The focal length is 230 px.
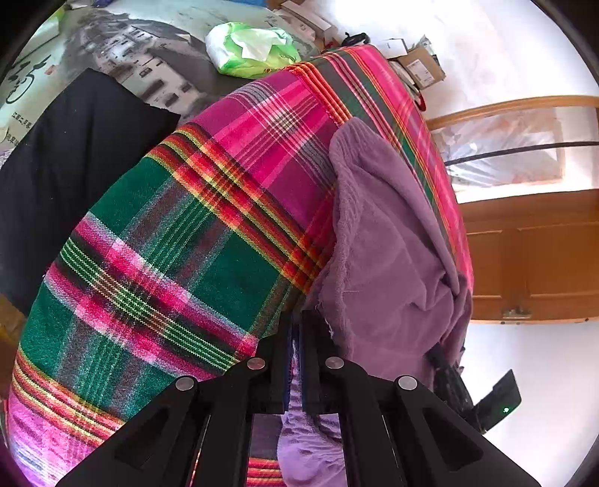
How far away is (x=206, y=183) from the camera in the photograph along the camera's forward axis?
10.2 centimetres

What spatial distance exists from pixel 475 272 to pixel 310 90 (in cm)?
141.5

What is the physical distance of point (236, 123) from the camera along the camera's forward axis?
0.364 feet

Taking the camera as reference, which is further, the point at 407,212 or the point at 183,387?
the point at 407,212

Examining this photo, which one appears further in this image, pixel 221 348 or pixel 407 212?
pixel 407 212

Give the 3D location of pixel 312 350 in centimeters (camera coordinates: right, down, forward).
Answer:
(0.6, 3.9, 9.1)

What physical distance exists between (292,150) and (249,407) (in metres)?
0.140

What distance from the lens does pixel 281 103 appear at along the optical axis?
132 millimetres

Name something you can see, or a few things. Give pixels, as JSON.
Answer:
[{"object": "pale floor", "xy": [505, 56]}, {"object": "wooden door", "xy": [543, 255]}]

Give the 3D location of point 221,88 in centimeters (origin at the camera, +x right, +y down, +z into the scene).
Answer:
(-9.8, -21.4, 22.2)

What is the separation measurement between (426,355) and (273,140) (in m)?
0.292

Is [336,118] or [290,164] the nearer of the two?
[290,164]

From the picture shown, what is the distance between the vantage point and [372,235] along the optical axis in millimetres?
163

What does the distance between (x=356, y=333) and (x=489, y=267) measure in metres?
1.386

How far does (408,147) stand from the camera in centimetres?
27.1

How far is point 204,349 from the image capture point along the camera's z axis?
9.8cm

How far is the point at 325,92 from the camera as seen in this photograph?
0.523 ft

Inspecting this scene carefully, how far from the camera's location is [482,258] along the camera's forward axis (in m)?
1.097
